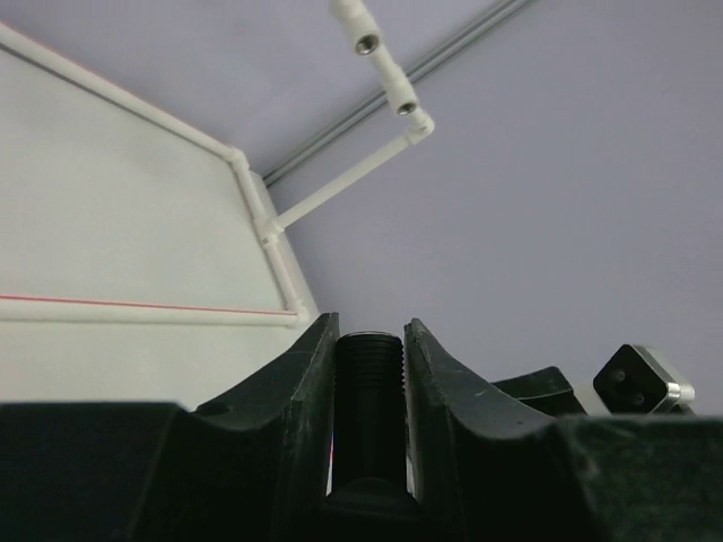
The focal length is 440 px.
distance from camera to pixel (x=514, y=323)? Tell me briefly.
The z-distance from the camera to pixel (x=514, y=323) is 82.7 centimetres.
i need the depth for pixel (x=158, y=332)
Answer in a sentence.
From where the picture was taken, pixel (x=158, y=332) is about 53.0 centimetres away.
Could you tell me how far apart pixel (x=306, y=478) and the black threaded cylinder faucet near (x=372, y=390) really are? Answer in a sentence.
A string stretched from pixel (x=306, y=478) to the black threaded cylinder faucet near (x=372, y=390) would measure 5.3 centimetres.
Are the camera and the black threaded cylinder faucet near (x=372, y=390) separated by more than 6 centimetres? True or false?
True.
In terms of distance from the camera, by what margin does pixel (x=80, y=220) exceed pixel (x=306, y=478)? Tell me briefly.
The extra depth of pixel (x=80, y=220) over pixel (x=306, y=478) is 43.5 centimetres.
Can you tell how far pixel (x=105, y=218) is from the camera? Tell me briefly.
The z-distance from the camera to pixel (x=105, y=218) is 55.3 centimetres.
